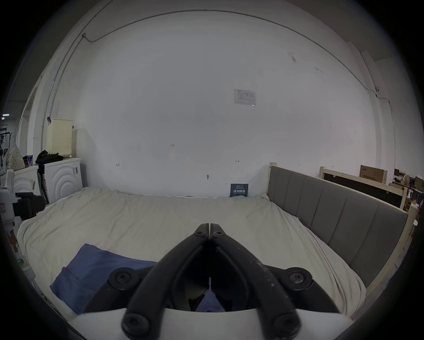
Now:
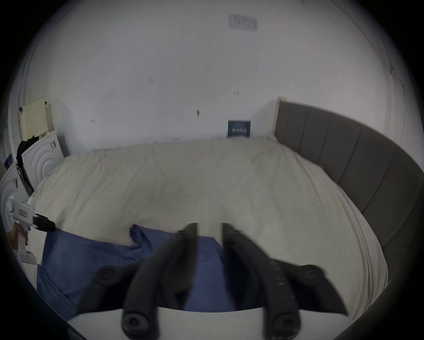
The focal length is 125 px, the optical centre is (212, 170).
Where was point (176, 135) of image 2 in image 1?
[189, 192]
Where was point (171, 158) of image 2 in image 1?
[188, 212]
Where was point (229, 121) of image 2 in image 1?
[231, 184]
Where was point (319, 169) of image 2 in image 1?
[296, 219]
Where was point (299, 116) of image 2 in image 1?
[284, 180]
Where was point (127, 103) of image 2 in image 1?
[151, 160]
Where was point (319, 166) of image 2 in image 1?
[296, 217]
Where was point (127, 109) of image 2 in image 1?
[151, 165]
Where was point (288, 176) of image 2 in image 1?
[270, 226]
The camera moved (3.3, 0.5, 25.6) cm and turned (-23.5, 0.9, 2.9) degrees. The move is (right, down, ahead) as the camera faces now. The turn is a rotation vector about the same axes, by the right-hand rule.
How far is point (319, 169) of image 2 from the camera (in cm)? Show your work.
Match in image 1: (296, 219)
Lens distortion: too large to triangulate
Estimated depth ~ 41.3 cm
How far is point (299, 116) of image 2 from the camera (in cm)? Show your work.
Match in image 1: (284, 180)
Lens distortion: too large to triangulate
Estimated depth ~ 54.4 cm
